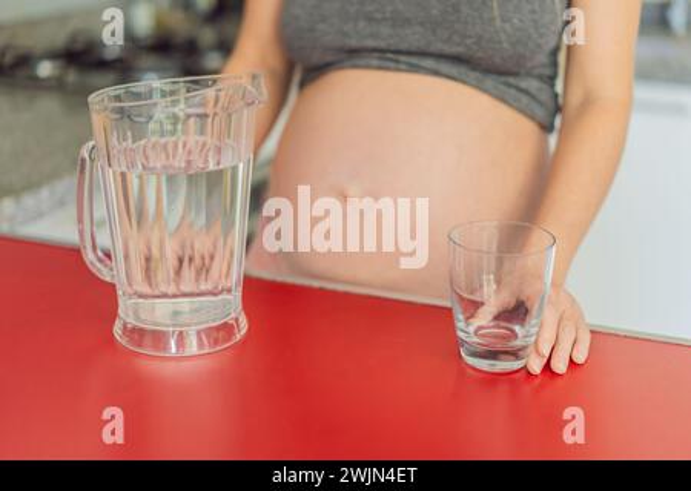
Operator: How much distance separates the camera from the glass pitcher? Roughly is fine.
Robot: approx. 1.3 m
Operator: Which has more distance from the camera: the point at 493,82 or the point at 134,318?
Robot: the point at 493,82
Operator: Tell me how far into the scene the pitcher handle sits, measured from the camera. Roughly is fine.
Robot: approx. 1.4 m
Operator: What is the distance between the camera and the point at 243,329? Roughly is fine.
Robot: approx. 1.4 m
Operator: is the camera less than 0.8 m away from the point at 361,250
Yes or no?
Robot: no
